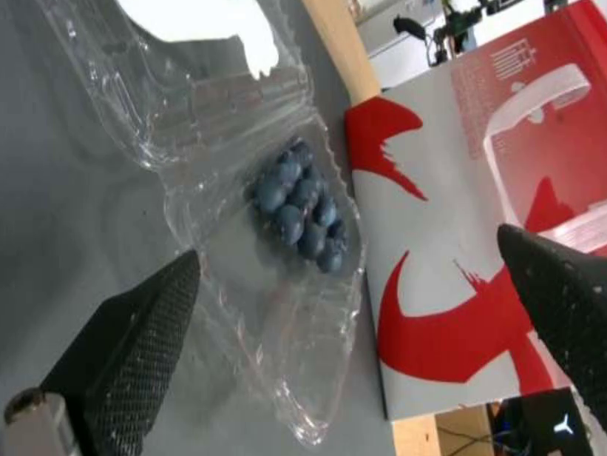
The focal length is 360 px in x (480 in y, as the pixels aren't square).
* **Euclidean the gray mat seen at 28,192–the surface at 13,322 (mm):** 33
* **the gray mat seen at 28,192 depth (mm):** 124
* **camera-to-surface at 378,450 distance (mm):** 349
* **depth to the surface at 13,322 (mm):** 113
